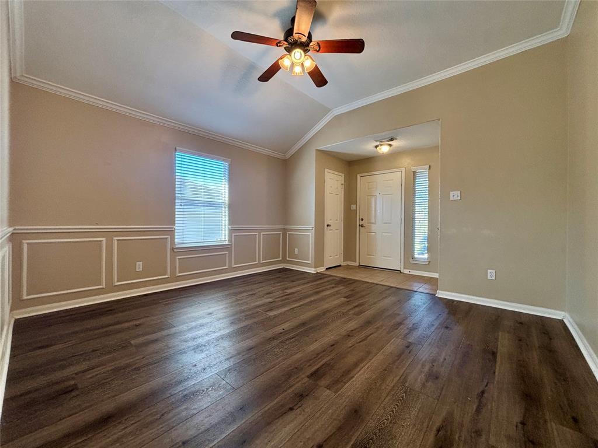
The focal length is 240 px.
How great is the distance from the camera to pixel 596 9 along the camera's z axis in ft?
5.68

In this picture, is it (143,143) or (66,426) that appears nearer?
(66,426)

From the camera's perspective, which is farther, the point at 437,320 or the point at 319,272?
the point at 319,272

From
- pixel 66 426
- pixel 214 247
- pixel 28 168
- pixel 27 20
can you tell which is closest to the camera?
pixel 66 426

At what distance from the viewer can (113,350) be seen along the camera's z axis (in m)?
1.87

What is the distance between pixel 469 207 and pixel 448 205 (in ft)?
0.80

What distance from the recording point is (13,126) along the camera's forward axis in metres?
2.45

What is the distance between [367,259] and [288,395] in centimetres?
441

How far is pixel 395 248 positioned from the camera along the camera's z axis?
5047 mm

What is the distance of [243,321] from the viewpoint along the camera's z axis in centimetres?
243

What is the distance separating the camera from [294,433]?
1.13 m

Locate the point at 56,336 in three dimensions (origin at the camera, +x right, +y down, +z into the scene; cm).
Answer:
(-213, 99, 208)

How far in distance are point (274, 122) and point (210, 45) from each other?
163 cm

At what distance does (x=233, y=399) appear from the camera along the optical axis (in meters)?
1.36

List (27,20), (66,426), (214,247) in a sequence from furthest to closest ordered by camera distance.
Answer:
(214,247)
(27,20)
(66,426)

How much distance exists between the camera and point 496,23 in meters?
2.45

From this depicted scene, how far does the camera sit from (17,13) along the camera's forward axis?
2094mm

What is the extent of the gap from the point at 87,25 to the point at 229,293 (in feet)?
10.8

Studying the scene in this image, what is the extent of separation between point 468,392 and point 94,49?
4399 mm

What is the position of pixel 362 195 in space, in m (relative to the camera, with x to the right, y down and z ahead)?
(1.51, -0.68, 5.60)

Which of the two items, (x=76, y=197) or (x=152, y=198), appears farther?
(x=152, y=198)

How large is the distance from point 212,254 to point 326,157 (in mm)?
3070

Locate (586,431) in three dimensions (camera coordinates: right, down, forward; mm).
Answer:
(1408, 1019, 1158)
